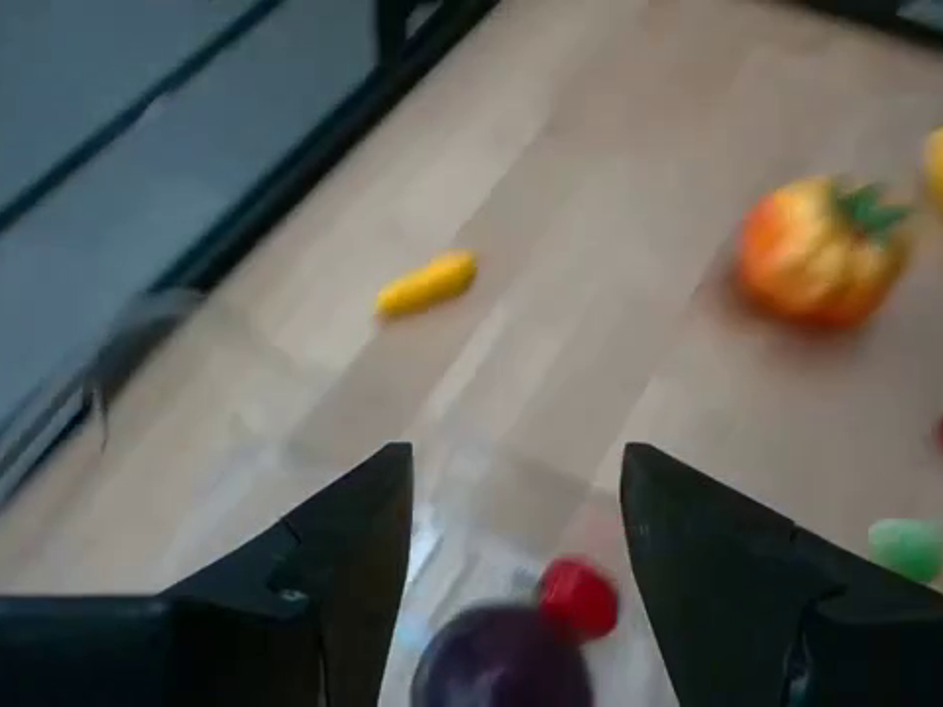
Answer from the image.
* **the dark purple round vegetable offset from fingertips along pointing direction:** 77 mm
